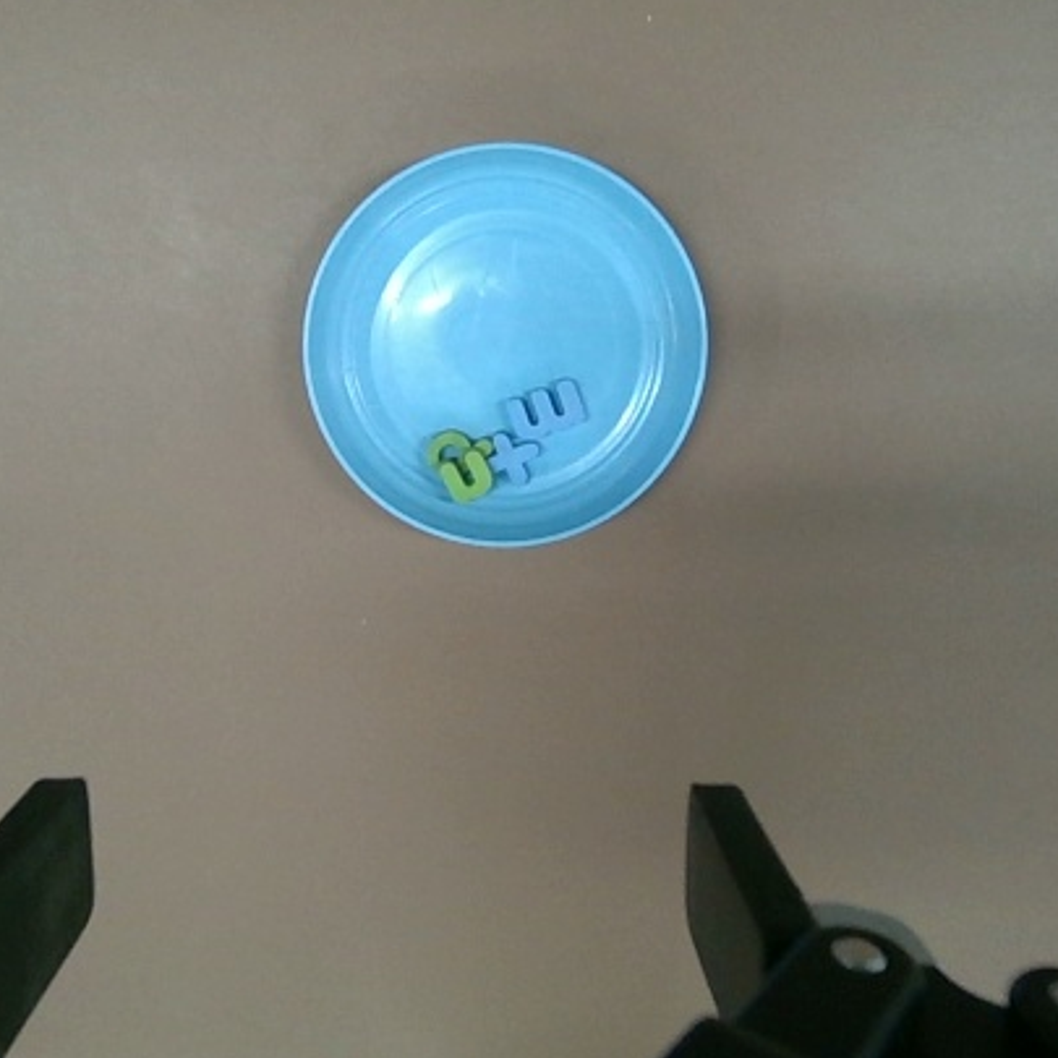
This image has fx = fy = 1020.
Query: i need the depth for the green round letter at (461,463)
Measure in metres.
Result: 0.526
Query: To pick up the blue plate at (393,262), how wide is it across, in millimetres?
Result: 200
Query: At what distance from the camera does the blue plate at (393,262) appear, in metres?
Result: 0.514
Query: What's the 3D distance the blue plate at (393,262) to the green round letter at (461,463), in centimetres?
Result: 10.8
